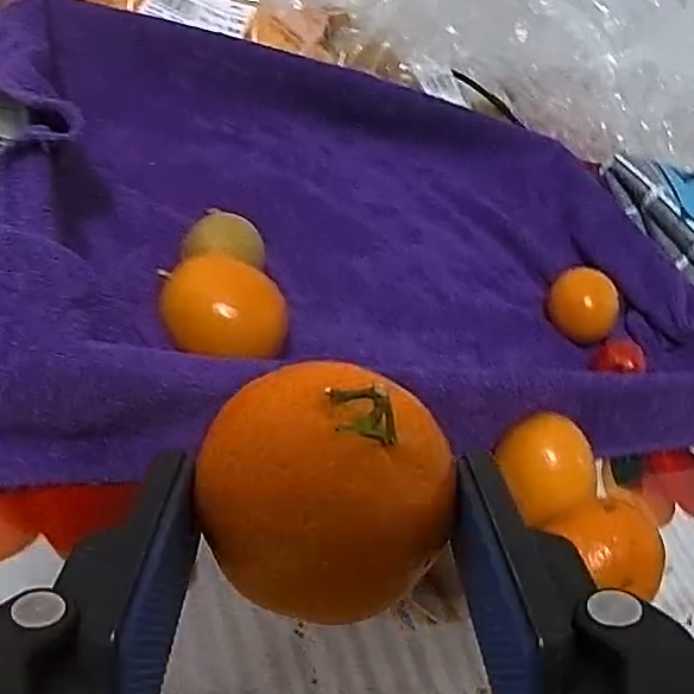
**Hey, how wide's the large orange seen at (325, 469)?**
~1.6 inches

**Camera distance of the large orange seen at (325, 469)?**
~4.0 inches

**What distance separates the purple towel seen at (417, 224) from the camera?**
~13.4 inches

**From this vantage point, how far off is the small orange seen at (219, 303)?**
~7.6 inches

